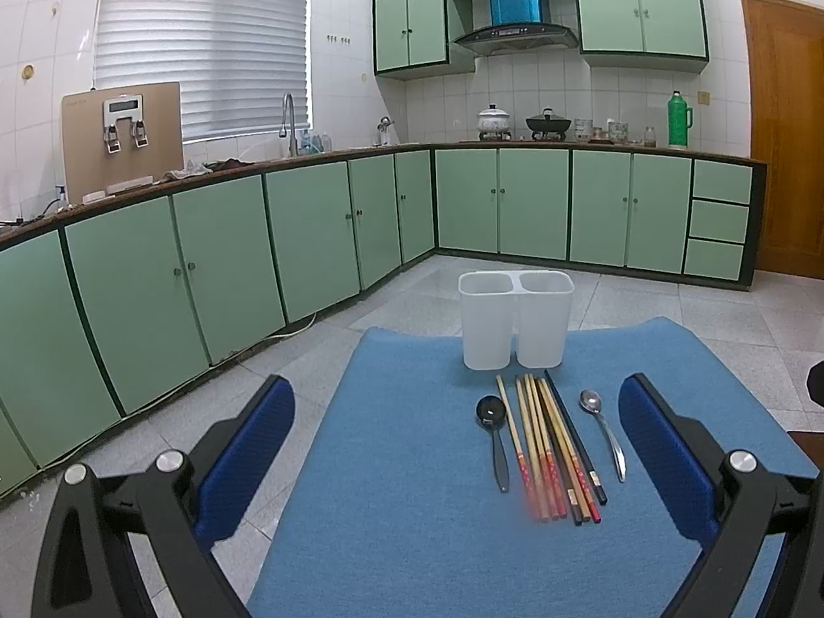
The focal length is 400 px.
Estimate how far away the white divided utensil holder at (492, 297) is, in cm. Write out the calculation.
Physical size ≈ 13.6 cm
Edge pixels: (462, 321), (568, 319)
Size in the image = √((568 − 462)² + (321 − 319)²) = 106 px
Distance from the camera = focal length × physical size / size in the image = 400 × 13.6 / 106 = 51.3 cm
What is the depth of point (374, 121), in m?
2.749
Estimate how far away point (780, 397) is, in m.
1.000
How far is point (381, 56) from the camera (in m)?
2.574
